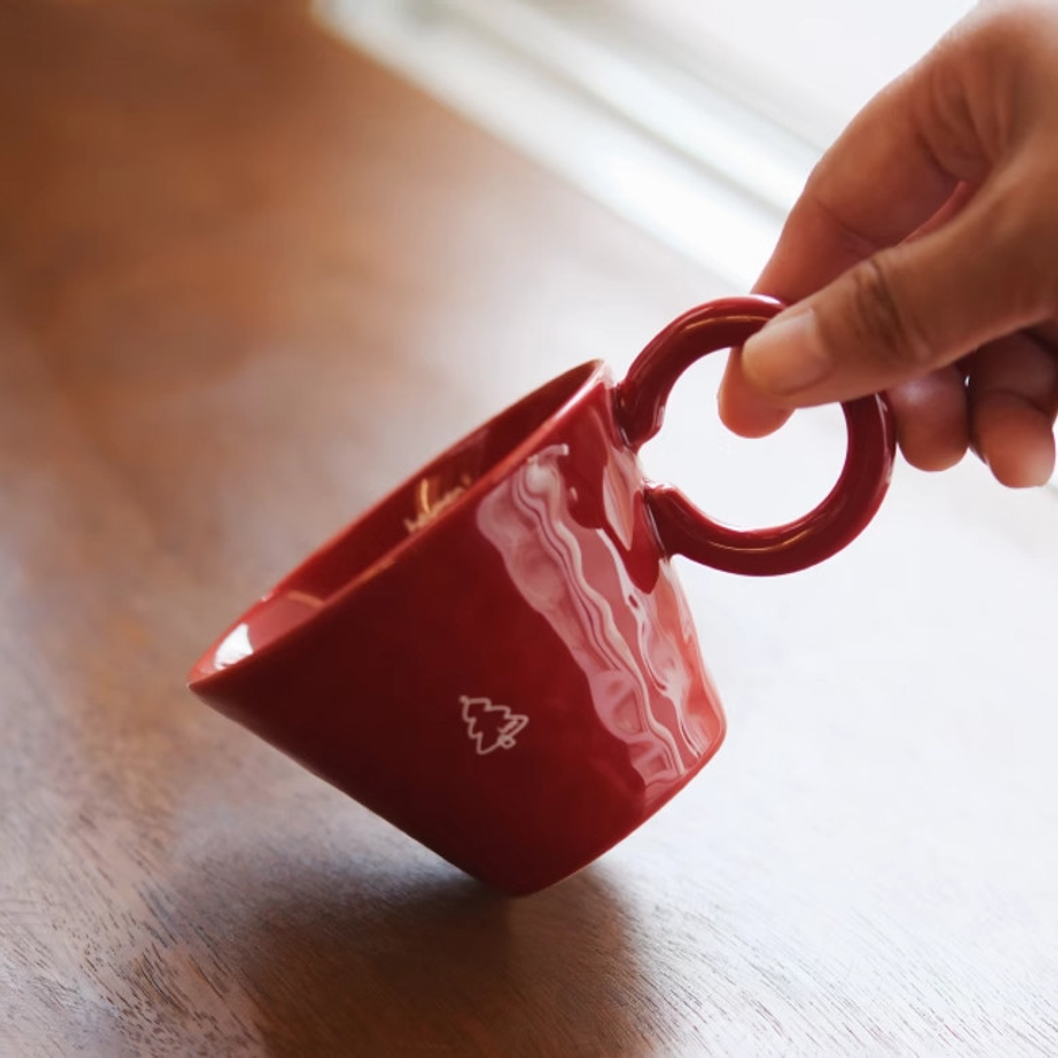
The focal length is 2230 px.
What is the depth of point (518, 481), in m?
0.401
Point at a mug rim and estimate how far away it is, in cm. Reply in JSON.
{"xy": [416, 538], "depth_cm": 39.6}
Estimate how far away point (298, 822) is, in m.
0.474
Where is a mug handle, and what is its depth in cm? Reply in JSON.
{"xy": [716, 534], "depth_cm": 43.5}
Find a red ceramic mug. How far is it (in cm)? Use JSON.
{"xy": [522, 624], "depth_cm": 41.0}
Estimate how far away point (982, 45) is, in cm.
43.2
